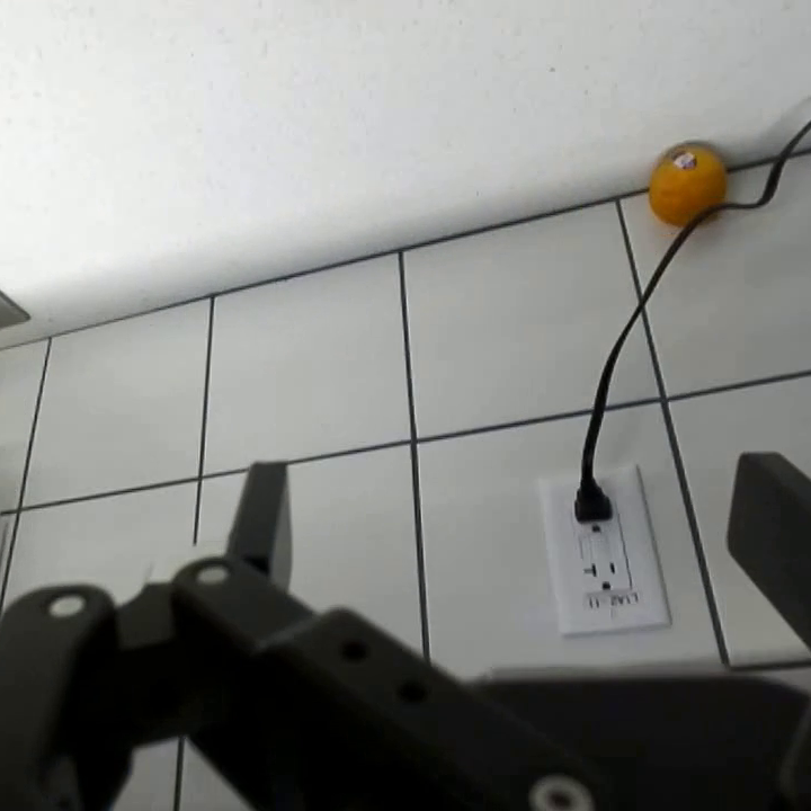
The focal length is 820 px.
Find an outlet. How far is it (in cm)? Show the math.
Location: (608, 552)
Edge pixels: (547, 562), (654, 545)
Size in the image = sqrt((654 - 547)^2 + (562 - 545)^2) = 108 px
True size: about 7.6 cm
Depth = focal length * true size / size in the image = 820 * 7.6 / 108 = 57.7 cm
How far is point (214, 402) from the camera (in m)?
0.786
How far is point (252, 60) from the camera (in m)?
0.601
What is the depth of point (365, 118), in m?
0.652
